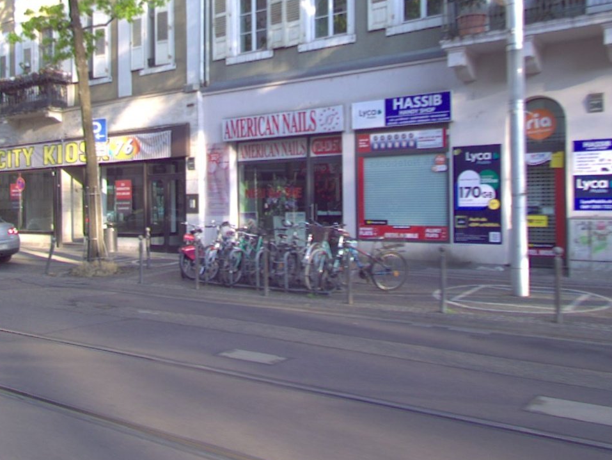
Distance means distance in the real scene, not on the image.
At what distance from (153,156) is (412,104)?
25.1 feet

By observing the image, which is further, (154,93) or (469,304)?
(154,93)

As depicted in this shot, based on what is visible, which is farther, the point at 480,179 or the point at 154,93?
the point at 154,93

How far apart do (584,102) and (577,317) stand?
5.33 m

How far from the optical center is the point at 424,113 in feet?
45.8

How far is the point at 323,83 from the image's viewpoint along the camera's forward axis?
50.3 ft

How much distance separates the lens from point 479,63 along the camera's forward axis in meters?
13.5

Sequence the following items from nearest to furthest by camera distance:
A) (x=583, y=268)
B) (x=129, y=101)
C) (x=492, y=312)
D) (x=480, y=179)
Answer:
(x=492, y=312), (x=583, y=268), (x=480, y=179), (x=129, y=101)

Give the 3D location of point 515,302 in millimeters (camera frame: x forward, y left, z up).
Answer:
(10025, -3063, -1038)

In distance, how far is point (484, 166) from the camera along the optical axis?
1350cm

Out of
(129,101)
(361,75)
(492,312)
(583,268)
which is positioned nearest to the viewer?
(492,312)

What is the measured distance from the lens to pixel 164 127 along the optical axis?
17.8 metres

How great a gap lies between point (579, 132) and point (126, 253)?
12418 millimetres

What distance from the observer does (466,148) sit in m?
13.7

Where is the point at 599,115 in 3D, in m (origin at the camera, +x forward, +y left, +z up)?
(12.42, -5.33, 2.07)

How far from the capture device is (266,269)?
35.9ft

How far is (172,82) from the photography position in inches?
707

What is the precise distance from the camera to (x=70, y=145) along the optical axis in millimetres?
19814

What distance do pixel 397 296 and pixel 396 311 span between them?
1027 millimetres

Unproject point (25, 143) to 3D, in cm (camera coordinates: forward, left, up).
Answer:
(2136, 988, 295)

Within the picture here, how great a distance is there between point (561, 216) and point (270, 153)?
698 cm

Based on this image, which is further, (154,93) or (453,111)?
(154,93)

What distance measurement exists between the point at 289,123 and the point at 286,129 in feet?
0.56
